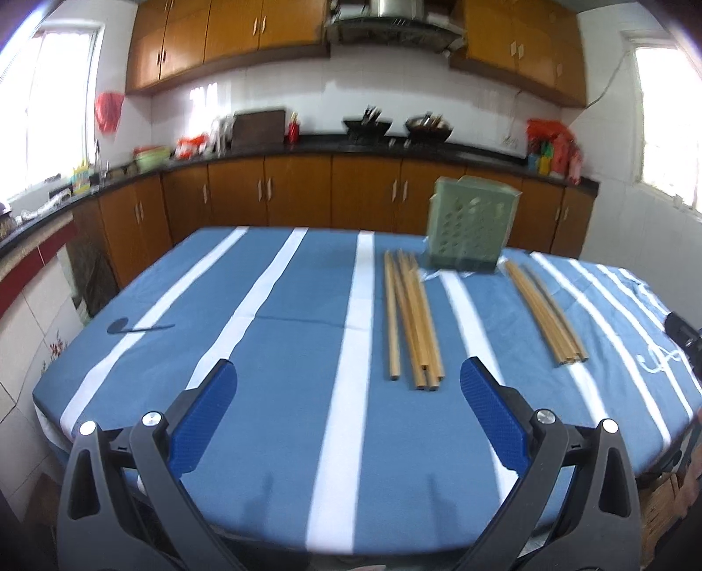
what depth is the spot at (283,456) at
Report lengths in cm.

Somewhere near 15.4 centimetres.

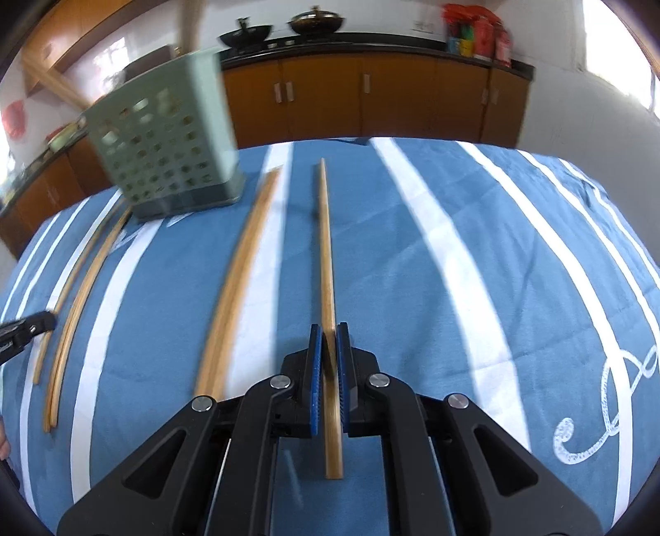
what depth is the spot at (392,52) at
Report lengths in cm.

Somewhere near 85.4 centimetres.

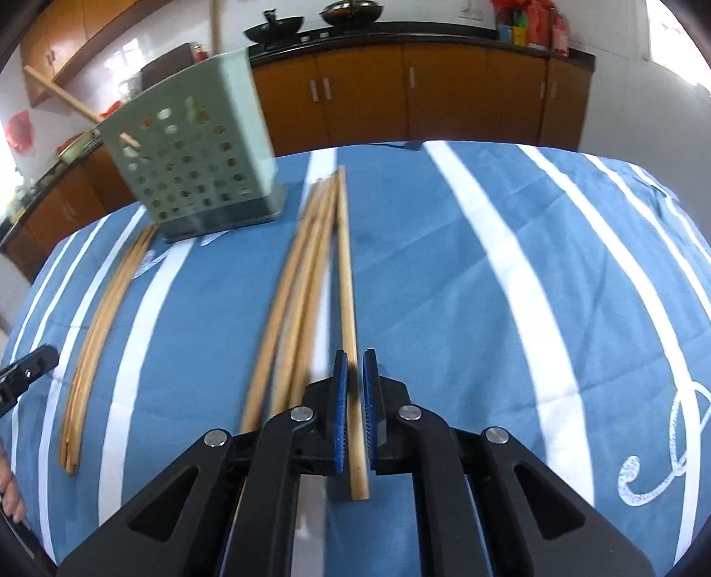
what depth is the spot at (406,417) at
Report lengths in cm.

Somewhere near 7.5 centimetres.

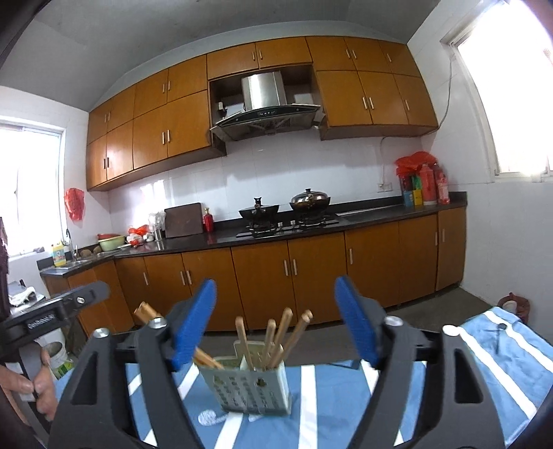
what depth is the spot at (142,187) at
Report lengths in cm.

Somewhere near 189.6 centimetres.

